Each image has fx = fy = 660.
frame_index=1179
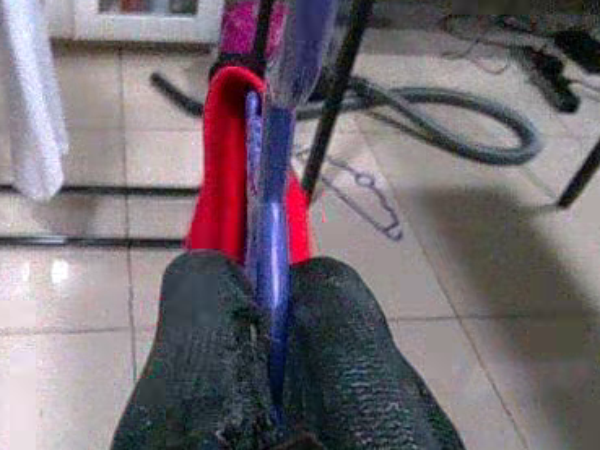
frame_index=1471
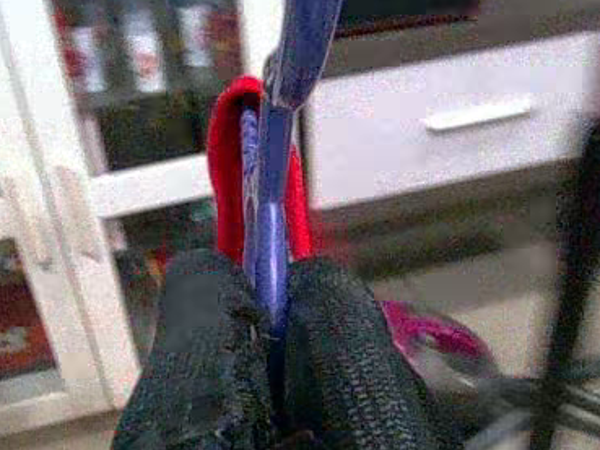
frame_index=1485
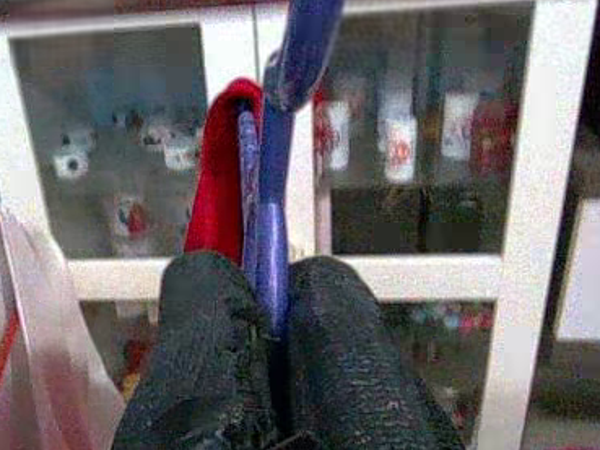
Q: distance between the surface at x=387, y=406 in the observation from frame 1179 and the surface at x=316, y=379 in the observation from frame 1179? 0.008 meters.
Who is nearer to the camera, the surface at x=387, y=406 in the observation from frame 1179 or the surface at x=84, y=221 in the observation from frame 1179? The surface at x=387, y=406 in the observation from frame 1179.
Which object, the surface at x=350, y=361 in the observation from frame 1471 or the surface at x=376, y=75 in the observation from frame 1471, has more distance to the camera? The surface at x=376, y=75 in the observation from frame 1471.
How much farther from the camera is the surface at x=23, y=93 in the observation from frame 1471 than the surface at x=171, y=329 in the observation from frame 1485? 0.724 meters.
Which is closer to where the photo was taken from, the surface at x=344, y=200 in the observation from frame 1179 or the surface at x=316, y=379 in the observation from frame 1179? The surface at x=316, y=379 in the observation from frame 1179.
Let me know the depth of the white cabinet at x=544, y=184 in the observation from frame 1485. 0.847 meters.
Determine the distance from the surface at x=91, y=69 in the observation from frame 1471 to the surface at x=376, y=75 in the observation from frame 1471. 0.387 meters.
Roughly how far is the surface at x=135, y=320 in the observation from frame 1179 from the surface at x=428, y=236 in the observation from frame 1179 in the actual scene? 0.583 meters.
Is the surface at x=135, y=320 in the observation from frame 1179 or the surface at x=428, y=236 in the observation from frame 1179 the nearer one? The surface at x=135, y=320 in the observation from frame 1179.
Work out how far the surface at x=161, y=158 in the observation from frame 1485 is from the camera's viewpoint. 0.887 meters.
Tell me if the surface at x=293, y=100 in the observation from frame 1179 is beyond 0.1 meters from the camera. No.
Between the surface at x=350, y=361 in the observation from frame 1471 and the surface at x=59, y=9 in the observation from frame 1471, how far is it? 0.834 meters.
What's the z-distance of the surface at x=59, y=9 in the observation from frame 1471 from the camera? 0.790 meters.
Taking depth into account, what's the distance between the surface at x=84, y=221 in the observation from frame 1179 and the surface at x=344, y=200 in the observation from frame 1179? 0.497 meters.
